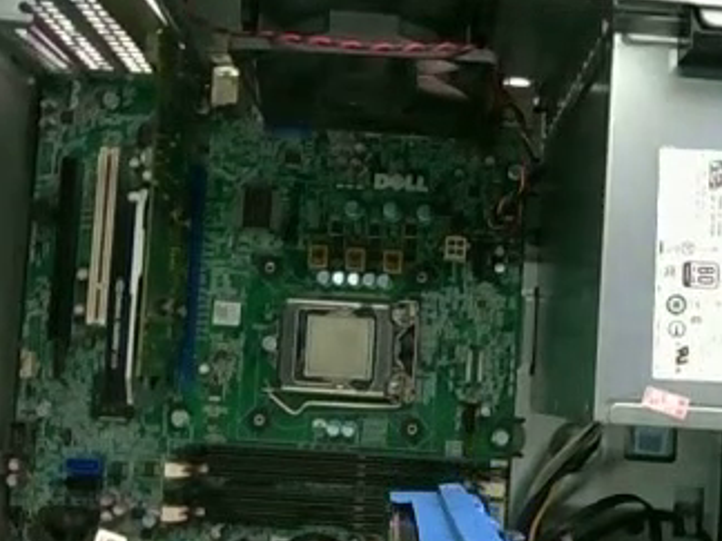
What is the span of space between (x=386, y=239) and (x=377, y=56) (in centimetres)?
14.4

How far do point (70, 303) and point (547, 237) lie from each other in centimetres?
23.1

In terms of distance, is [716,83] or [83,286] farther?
[83,286]

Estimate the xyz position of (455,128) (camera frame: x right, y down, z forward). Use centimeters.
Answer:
(4.0, -5.9, 37.3)

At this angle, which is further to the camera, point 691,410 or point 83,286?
point 83,286

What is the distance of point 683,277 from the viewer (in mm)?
288

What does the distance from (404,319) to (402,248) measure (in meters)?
0.036

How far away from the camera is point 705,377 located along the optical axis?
283 millimetres

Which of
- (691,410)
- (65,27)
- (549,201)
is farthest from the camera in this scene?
(549,201)

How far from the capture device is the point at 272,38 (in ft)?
0.998

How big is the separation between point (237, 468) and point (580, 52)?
0.789 feet

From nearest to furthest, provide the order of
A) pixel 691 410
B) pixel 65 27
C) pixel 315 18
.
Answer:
1. pixel 691 410
2. pixel 315 18
3. pixel 65 27

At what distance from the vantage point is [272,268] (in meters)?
0.435

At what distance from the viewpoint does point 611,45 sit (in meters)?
0.303

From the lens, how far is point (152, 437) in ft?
1.398

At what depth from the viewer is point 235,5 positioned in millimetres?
309

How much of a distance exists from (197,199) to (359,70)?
0.461 ft

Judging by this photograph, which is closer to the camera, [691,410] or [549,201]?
[691,410]

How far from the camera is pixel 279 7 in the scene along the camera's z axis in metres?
0.307

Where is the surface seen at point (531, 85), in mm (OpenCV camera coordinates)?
(79, -85, 413)

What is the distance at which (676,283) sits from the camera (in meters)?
0.288

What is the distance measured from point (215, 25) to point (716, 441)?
11.92 inches

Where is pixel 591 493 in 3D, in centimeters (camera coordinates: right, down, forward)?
(11.4, 11.0, 42.2)
